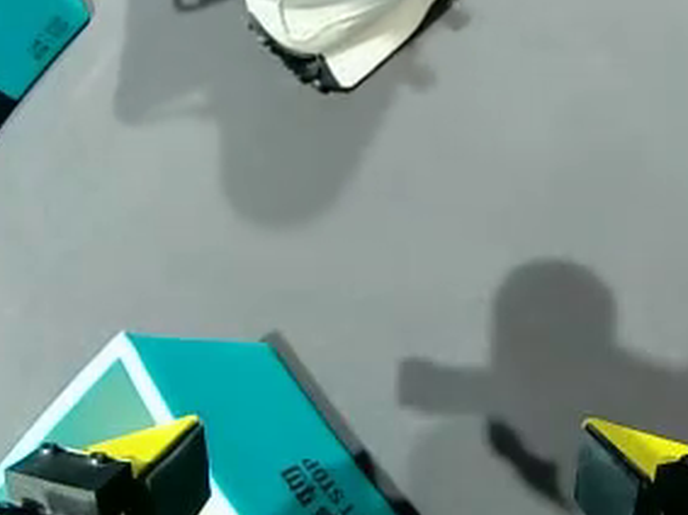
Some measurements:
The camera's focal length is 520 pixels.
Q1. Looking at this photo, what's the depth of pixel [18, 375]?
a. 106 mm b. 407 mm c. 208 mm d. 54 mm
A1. b

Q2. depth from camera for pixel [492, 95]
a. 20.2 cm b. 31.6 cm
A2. b

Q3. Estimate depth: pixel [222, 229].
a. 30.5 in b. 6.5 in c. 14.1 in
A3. c

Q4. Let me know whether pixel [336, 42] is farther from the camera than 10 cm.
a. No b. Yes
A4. b

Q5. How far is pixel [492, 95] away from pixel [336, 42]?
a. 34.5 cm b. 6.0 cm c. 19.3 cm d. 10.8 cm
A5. d

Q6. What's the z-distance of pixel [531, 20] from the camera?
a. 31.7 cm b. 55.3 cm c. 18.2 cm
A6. a

